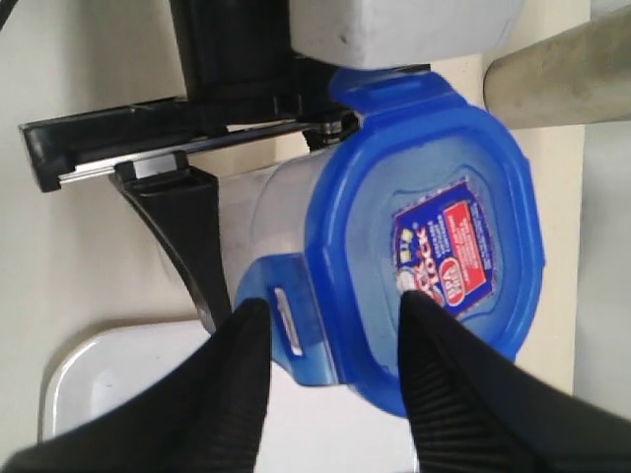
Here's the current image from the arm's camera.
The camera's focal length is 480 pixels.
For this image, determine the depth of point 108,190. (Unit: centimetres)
23.5

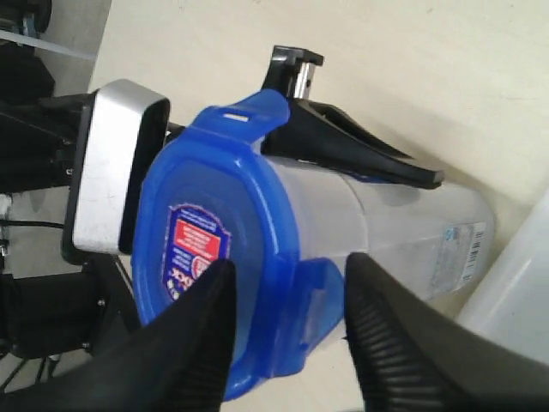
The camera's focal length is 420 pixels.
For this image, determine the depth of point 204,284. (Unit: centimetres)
9.7

